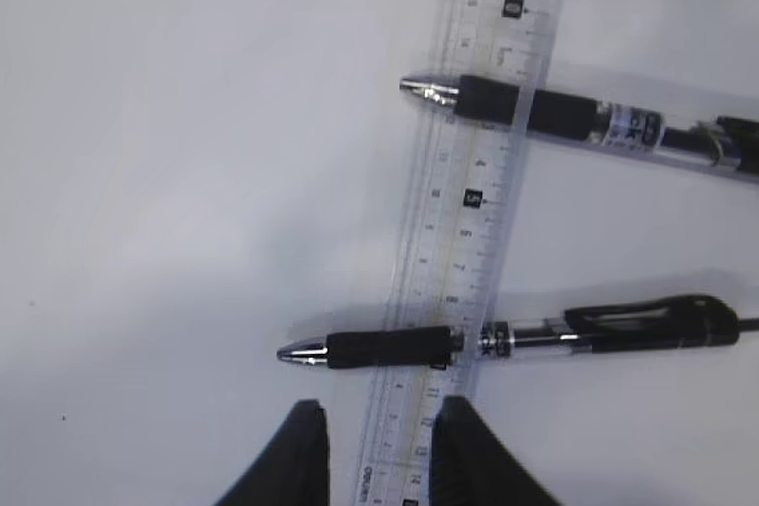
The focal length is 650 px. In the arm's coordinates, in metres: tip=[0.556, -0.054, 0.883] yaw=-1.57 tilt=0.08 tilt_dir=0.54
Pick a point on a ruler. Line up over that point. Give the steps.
Ruler: pixel (495, 35)
Spot straight below the gripper: (380, 262)
Gap right in the image ~ 0.032 m
Gap up in the image ~ 0.066 m
Image right, in the arm's axes = (cos(yaw), sin(yaw)) = (cos(-1.57), sin(-1.57)) = (0.001, -1.000)
Image up, in the arm's axes = (-sin(yaw), cos(yaw)) = (1.000, 0.001)
Move = gap right * image right + gap up * image up = 0.032 * (0.001, -1.000) + 0.066 * (1.000, 0.001) = (0.066, -0.032) m
Target = tip + move = (0.556, -0.054) + (0.066, -0.032) = (0.622, -0.086) m
Distance to move = sqrt(0.066**2 + (-0.032)**2) = 0.073 m
Lined up before moving (within 0.02 m)? 0.073 >= 0.02, so no
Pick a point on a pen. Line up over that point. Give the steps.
Pen: pixel (686, 319)
Spot straight below the gripper: (380, 262)
Gap right in the image ~ 0.092 m
Gap up in the image ~ -0.013 m
Image right, in the arm's axes = (cos(yaw), sin(yaw)) = (cos(-1.57), sin(-1.57)) = (0.001, -1.000)
Image up, in the arm's axes = (-sin(yaw), cos(yaw)) = (1.000, 0.001)
Move = gap right * image right + gap up * image up = 0.092 * (0.001, -1.000) + (-0.013) * (1.000, 0.001) = (-0.013, -0.092) m
Target = tip + move = (0.556, -0.054) + (-0.013, -0.092) = (0.543, -0.146) m
Distance to move = sqrt((-0.013)**2 + (-0.092)**2) = 0.093 m
Lined up before moving (within 0.02 m)? 0.093 >= 0.02, so no
